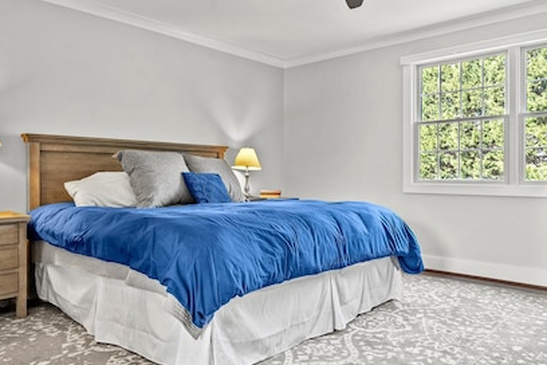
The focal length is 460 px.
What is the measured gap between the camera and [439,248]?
15.1 ft

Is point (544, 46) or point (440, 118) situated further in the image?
point (440, 118)

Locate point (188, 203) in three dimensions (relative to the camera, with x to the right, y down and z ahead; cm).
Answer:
(-69, 16, 373)

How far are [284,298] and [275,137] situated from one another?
3.53 m

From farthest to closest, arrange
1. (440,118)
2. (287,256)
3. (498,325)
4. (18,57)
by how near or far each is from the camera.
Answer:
(440,118) > (18,57) > (498,325) > (287,256)

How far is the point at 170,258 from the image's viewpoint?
2174 mm

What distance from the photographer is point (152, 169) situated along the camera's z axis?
3.65 m

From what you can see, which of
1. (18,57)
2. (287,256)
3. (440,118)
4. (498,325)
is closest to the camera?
(287,256)

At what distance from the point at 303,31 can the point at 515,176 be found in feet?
8.27

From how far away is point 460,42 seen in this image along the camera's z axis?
4400 millimetres

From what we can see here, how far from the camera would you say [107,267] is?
2.70 m

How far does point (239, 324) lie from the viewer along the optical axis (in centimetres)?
234

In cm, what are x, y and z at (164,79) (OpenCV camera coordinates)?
(-112, -105, 463)

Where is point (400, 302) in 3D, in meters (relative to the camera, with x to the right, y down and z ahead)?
(0.96, 0.91, 3.50)

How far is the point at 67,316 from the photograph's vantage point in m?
3.24

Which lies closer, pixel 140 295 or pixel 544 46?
pixel 140 295

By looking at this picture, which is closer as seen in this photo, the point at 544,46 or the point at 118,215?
the point at 118,215

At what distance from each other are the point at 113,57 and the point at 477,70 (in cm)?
351

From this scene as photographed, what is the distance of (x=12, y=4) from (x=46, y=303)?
234 centimetres

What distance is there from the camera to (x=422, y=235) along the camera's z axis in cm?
473

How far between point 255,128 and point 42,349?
355cm

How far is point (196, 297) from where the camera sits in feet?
6.75

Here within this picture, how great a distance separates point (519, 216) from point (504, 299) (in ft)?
2.90
